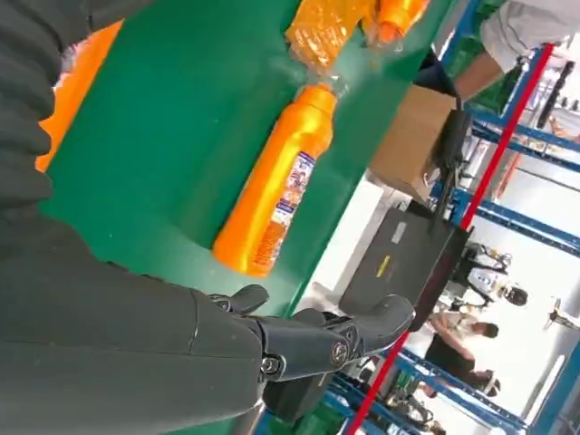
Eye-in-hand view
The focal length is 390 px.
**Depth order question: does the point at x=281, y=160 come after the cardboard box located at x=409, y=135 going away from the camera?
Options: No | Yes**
No

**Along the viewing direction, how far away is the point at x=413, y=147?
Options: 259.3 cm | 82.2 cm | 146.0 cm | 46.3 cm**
82.2 cm

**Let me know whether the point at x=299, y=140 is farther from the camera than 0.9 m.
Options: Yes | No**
No

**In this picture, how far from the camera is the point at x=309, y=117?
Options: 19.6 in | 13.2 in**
19.6 in

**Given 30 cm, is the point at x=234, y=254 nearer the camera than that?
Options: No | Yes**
No

